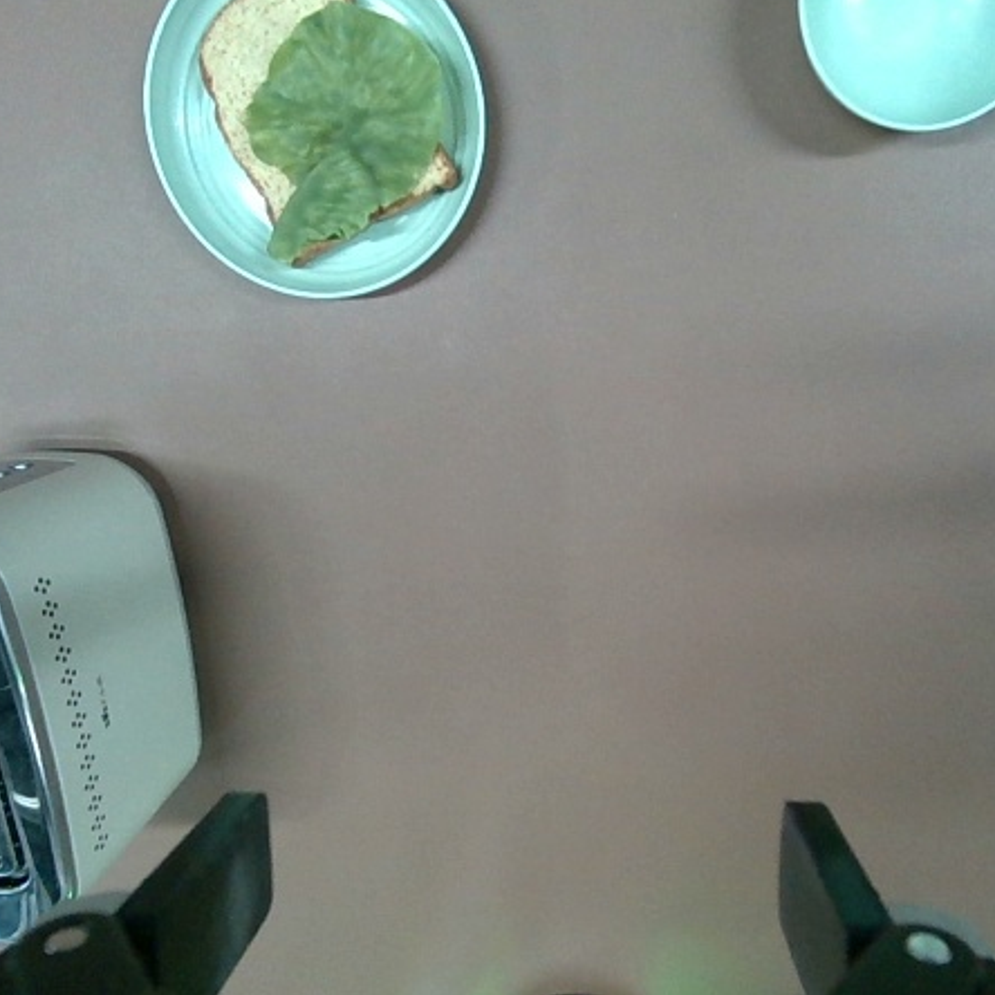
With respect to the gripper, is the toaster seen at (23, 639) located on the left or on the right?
Left.
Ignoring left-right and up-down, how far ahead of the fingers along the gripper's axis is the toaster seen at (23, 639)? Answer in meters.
~0.272 m.
